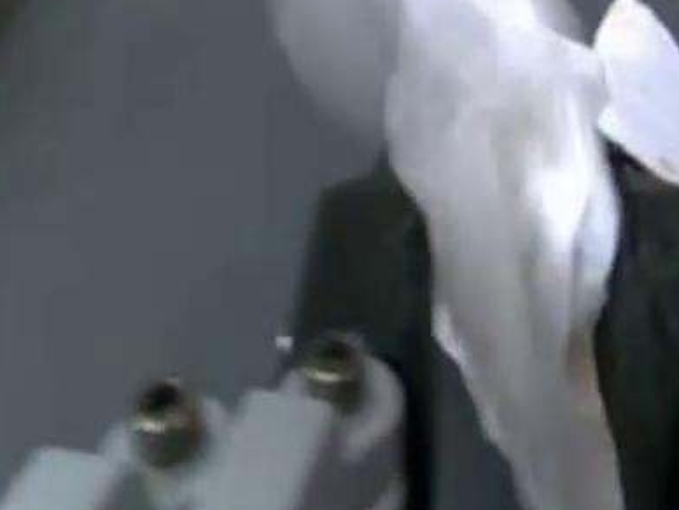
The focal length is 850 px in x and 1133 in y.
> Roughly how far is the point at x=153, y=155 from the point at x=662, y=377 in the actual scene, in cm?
10.2
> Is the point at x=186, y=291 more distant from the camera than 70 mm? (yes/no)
Yes.
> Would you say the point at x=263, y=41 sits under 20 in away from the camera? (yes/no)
Yes.
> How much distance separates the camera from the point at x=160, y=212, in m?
0.155
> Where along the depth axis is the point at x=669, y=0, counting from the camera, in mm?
185
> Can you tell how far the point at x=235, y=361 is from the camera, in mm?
141
